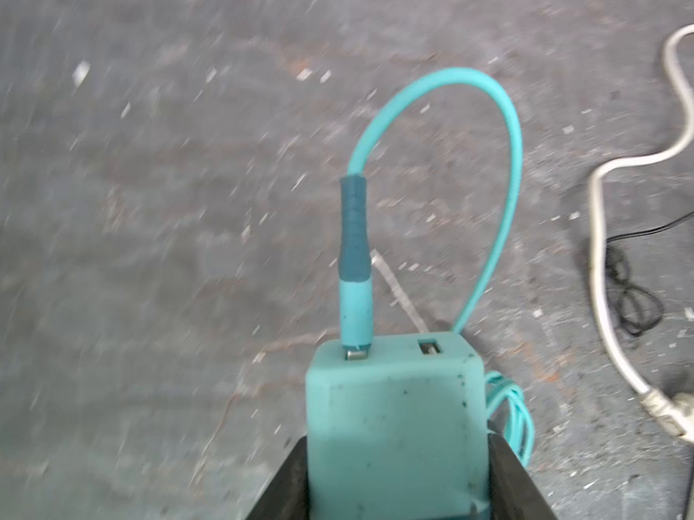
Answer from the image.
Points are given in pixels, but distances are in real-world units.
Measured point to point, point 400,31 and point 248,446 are 0.285 m apart.
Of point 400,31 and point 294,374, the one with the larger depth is point 400,31.
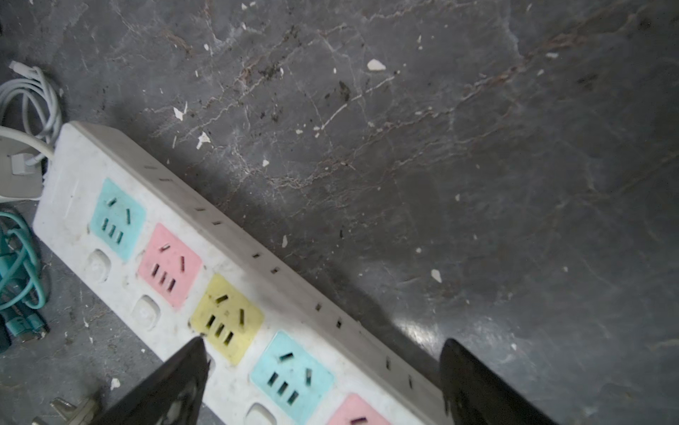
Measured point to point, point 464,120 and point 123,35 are 0.219 m apart.
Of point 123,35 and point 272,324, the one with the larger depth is point 123,35.
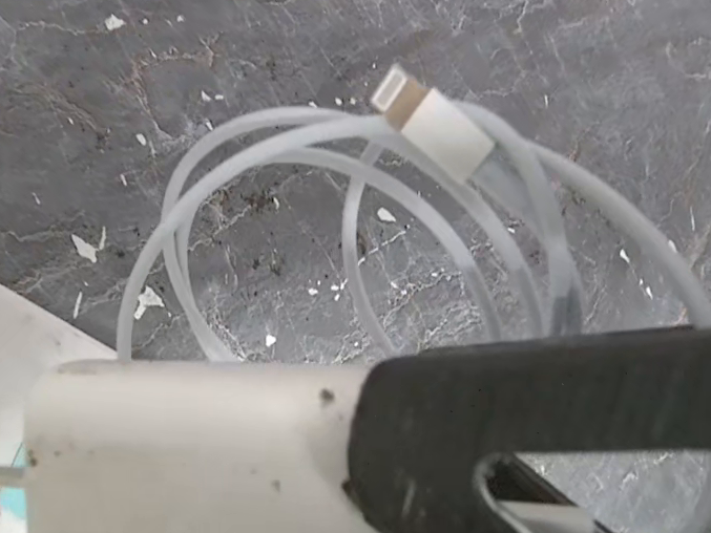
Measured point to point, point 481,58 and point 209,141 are 0.167 m apart.
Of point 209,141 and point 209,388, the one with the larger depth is point 209,141.
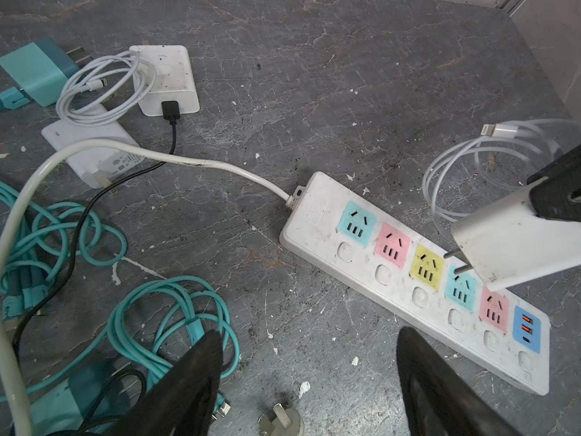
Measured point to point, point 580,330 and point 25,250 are 0.587 m apart.
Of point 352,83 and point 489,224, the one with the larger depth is point 352,83.
